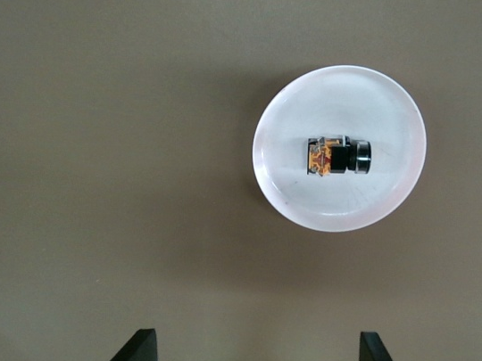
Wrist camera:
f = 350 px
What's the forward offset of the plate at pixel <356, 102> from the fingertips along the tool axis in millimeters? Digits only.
212
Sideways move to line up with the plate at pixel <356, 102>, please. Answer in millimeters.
88 right
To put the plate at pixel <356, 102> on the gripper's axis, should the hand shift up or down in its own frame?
up
